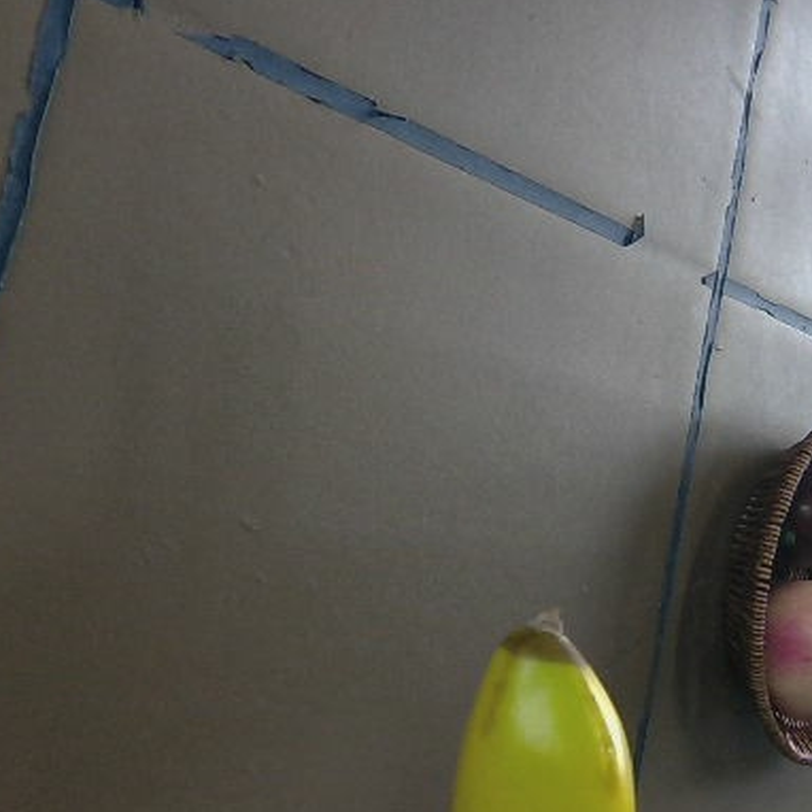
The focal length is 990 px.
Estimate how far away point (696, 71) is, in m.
0.540
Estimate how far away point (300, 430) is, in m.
0.371
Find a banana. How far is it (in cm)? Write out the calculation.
Position in the image: (545, 798)
Opposite edges: (464, 741), (626, 741)
Size in pixels = 626 − 464 = 162 px
Real size ≈ 2.9 cm
Depth = focal length × real size ÷ size in pixels = 990 × 2.9 ÷ 162 = 17.7 cm
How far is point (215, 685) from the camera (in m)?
0.353
